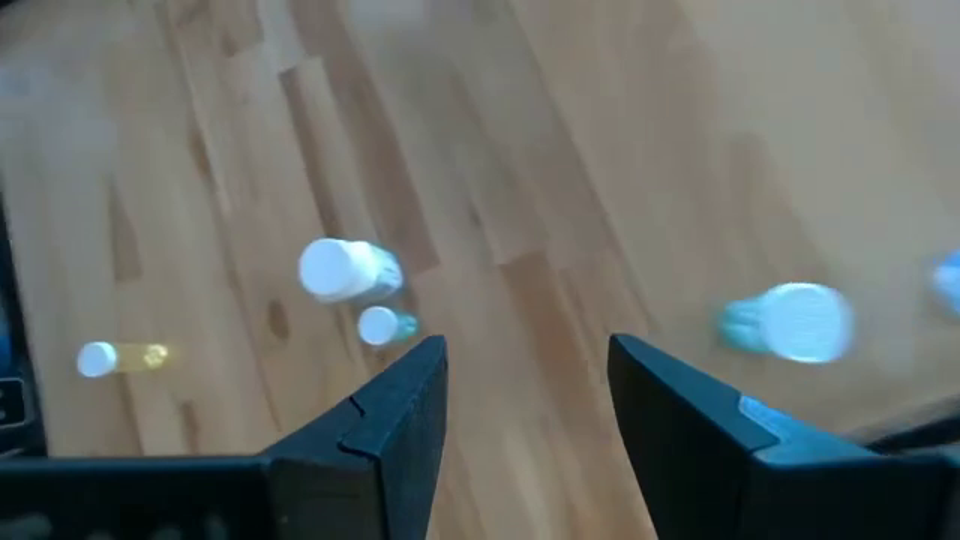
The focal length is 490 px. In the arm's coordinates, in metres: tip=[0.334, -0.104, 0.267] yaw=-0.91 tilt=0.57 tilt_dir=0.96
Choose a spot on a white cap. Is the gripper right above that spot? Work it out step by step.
White cap: pixel (804, 309)
Going straight down, the gripper lands at: (569, 359)
Offset right in the image: about 0.084 m
Offset up in the image: about 0.016 m
Image right, in the arm's axes = (cos(yaw), sin(yaw)) = (cos(-0.91), sin(-0.91)) = (0.614, -0.790)
Image up, in the arm's axes = (-sin(yaw), cos(yaw)) = (0.790, 0.614)
Move = offset right * image right + offset up * image up = 0.084 * (0.614, -0.790) + 0.016 * (0.790, 0.614) = (0.064, -0.057) m
New position = tip + move = (0.334, -0.104) + (0.064, -0.057) = (0.398, -0.161) m
Distance to move = sqrt(0.064^2 + (-0.057)^2) = 0.086 m
Lined up (within 0.02 m)? 0.086 >= 0.02, so no
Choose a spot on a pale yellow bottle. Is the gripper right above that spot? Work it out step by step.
Pale yellow bottle: pixel (105, 359)
Going straight down, the gripper lands at: (569, 359)
Offset right in the image: about -0.352 m
Offset up in the image: about -0.001 m
Image right, in the arm's axes = (cos(yaw), sin(yaw)) = (cos(-0.91), sin(-0.91)) = (0.614, -0.790)
Image up, in the arm's axes = (-sin(yaw), cos(yaw)) = (0.790, 0.614)
Move = offset right * image right + offset up * image up = -0.352 * (0.614, -0.790) + (-0.001) * (0.790, 0.614) = (-0.217, 0.277) m
New position = tip + move = (0.334, -0.104) + (-0.217, 0.277) = (0.117, 0.173) m
Distance to move = sqrt((-0.217)^2 + 0.277^2) = 0.352 m
Lined up (within 0.02 m)? 0.352 >= 0.02, so no
